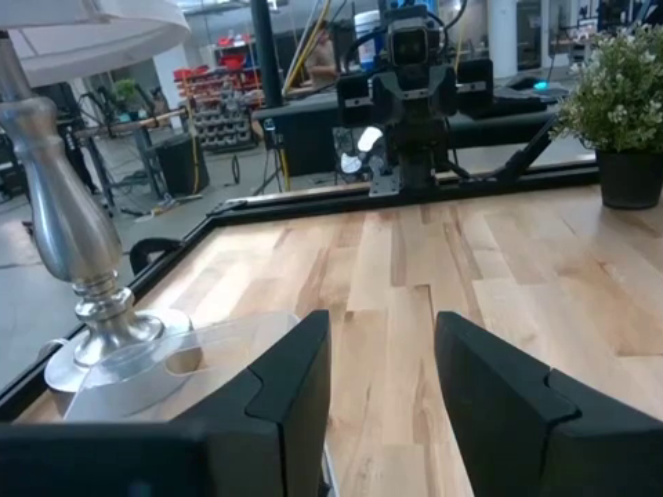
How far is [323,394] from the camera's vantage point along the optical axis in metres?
0.088

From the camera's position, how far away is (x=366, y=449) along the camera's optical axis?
0.292m

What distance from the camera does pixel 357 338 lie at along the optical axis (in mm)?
405

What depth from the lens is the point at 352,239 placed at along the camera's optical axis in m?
0.603

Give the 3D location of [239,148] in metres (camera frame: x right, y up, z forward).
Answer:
(-0.909, 0.993, 4.474)

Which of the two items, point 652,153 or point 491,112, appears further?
point 491,112

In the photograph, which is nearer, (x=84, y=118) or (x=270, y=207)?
(x=270, y=207)

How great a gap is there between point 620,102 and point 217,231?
59.5cm

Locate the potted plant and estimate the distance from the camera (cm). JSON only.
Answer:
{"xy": [636, 83], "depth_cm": 50.1}

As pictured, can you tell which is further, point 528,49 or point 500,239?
point 528,49

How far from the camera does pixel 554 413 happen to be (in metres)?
0.059

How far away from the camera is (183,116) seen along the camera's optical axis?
4260 mm

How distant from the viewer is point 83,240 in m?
0.364

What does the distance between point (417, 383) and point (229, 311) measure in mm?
245

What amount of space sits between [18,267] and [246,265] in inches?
119.61

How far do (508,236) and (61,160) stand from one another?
0.467m

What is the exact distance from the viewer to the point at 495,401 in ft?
0.238

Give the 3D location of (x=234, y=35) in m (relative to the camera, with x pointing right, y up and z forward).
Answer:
(-0.928, 2.036, 4.292)
